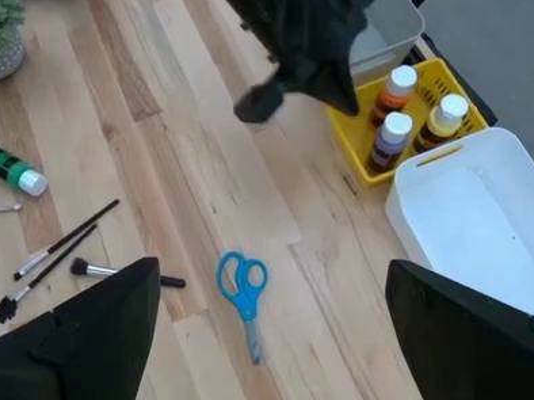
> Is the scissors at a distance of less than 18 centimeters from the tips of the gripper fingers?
no
